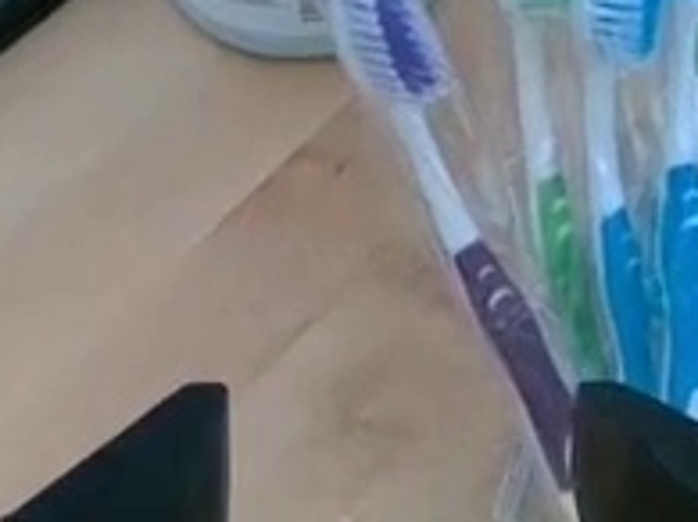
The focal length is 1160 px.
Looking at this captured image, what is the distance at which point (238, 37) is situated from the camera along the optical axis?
395 millimetres

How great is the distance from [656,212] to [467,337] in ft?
0.375

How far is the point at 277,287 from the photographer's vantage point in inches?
14.06

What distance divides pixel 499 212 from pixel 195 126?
0.173m

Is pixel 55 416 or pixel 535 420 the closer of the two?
pixel 535 420

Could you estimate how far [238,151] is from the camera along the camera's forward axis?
0.383 m

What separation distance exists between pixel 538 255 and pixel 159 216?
0.518 ft

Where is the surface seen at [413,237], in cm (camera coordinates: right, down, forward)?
(1.9, -0.8, 36.4)

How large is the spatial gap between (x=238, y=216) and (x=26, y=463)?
10.0 cm

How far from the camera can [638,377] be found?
24.9cm

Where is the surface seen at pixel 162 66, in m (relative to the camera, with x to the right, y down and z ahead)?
(-0.066, -0.069, 0.404)

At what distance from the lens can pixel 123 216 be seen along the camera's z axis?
0.373 meters

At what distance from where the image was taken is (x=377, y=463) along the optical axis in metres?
0.328

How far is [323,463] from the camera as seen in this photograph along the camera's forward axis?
32.8cm

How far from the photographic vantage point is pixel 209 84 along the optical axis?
15.70 inches

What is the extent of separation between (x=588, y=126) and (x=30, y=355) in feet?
0.631

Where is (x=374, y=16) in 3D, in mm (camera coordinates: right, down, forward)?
(4, -42, 198)

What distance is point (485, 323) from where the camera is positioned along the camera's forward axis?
235 millimetres

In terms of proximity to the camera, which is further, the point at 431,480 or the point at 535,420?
the point at 431,480

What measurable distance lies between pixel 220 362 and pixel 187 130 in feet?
0.289
